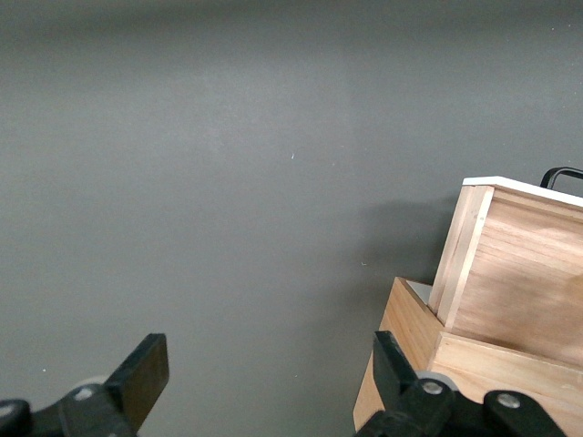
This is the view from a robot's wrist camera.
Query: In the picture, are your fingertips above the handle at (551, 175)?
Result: no
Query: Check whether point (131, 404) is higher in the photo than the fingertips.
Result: no
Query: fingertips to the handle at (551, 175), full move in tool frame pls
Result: right by 0.299 m; up by 0.095 m; forward by 0.239 m
